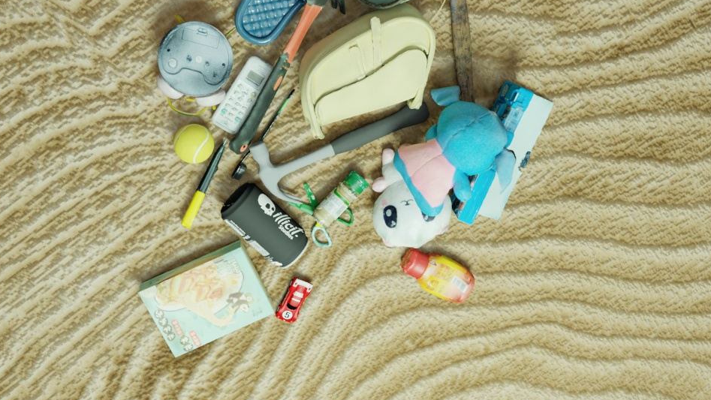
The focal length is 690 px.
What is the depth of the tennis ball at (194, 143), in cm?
113.2
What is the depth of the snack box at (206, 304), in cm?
121.1
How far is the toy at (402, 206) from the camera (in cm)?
119.2
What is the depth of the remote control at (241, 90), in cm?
114.5
